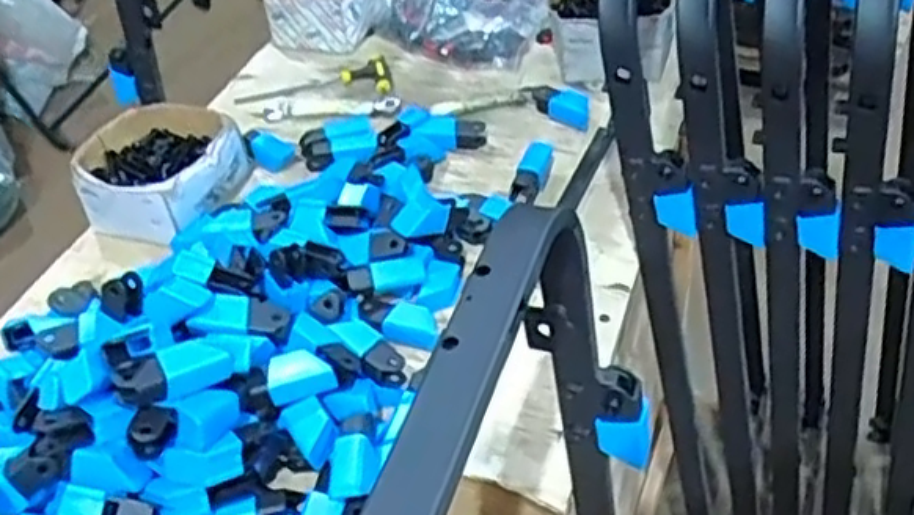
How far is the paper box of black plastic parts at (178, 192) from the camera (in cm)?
105.0
